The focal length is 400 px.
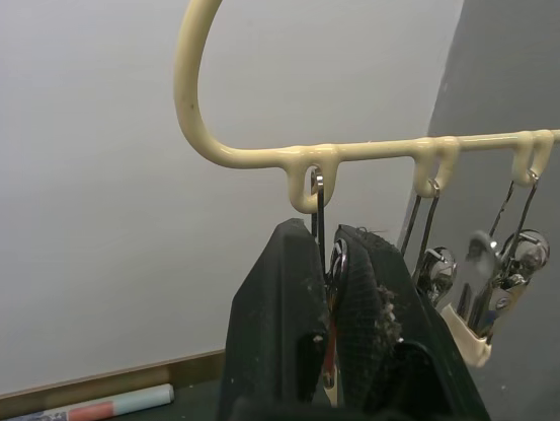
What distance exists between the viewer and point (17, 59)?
48.9 centimetres

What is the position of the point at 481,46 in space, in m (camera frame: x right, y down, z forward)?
(0.335, -0.273, 0.649)

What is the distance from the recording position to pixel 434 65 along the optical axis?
710 mm

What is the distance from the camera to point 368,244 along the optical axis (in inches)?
3.29

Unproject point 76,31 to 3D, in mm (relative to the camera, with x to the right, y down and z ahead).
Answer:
(-252, -221, 493)

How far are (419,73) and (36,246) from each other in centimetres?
70.2

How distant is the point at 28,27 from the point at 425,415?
58.2 centimetres

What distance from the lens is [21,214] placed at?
1.921ft

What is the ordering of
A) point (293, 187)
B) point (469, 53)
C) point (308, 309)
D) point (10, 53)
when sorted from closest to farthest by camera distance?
point (308, 309)
point (293, 187)
point (10, 53)
point (469, 53)

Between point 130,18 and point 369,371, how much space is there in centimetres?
55.6

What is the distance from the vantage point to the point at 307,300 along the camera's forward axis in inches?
2.63

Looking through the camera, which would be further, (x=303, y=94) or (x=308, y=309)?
(x=303, y=94)

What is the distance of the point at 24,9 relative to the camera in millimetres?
466

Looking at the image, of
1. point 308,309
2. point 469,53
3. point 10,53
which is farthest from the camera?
point 469,53

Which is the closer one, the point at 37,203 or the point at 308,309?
the point at 308,309

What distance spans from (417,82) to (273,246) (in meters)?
0.722

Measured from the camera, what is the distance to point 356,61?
650mm

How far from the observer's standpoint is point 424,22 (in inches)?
25.98

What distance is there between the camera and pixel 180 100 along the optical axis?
9.8cm

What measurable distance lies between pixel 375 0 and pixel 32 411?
0.976 metres

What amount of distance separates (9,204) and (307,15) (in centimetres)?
50.9

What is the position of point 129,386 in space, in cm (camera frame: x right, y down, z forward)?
(-31.8, 36.9, 83.4)

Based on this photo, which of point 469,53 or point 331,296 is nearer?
point 331,296
